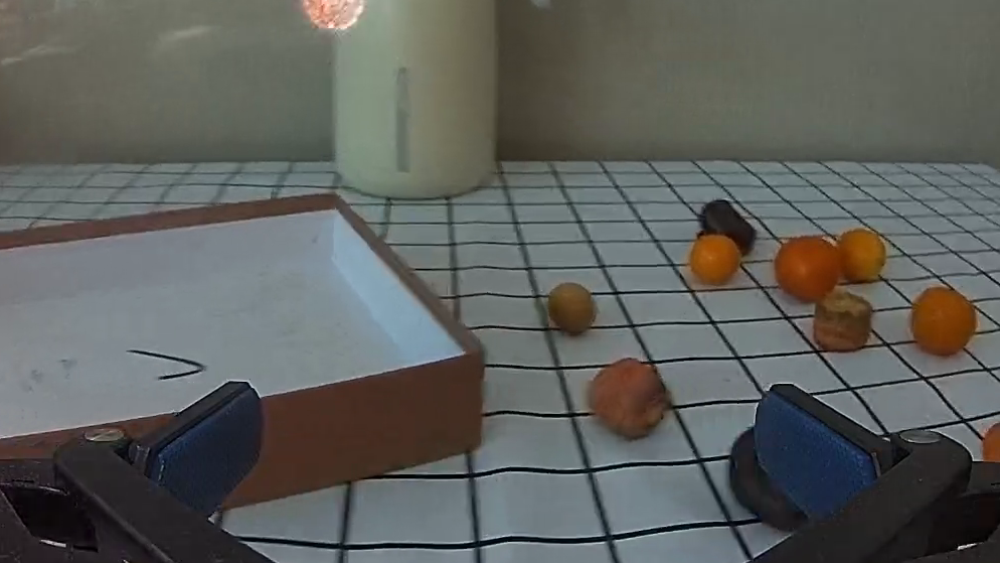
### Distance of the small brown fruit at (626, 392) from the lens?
~11.8 in.

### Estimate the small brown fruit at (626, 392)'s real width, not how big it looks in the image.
~1.2 in.

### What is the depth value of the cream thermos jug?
~21.7 in.

